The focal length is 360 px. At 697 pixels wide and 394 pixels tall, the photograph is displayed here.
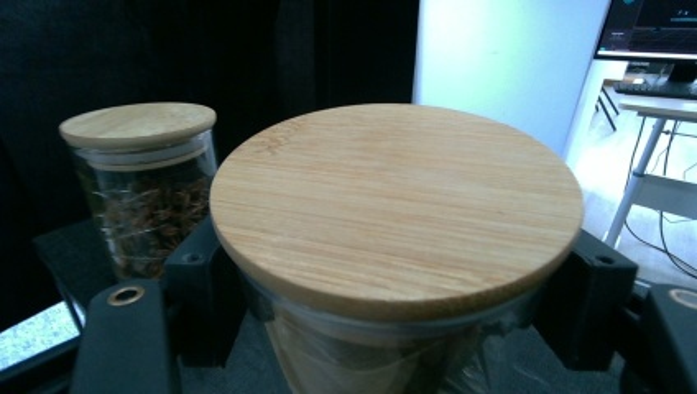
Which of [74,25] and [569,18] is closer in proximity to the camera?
[74,25]

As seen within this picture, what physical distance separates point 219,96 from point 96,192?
3.876 feet

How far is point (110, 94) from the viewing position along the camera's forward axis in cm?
99.4

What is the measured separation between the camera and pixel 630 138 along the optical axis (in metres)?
3.092

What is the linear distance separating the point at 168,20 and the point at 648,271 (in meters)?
2.084

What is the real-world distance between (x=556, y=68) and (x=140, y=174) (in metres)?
1.621

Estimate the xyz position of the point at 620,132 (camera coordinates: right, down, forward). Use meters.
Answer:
(2.497, -0.588, 3.241)

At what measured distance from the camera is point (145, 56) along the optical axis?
1.029m

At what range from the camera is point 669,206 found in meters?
1.432

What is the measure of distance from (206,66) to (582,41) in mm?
1369

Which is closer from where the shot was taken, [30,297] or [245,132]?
[30,297]

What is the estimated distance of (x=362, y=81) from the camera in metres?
1.531

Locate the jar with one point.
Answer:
(395, 247)

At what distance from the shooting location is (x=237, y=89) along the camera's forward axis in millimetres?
1294

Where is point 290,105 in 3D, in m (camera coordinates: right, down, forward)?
(-0.237, -0.376, 1.482)

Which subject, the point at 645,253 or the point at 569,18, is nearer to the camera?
the point at 569,18

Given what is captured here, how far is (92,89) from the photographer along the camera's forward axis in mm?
958

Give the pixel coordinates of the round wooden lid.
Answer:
[396, 204]

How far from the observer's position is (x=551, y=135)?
1509 mm
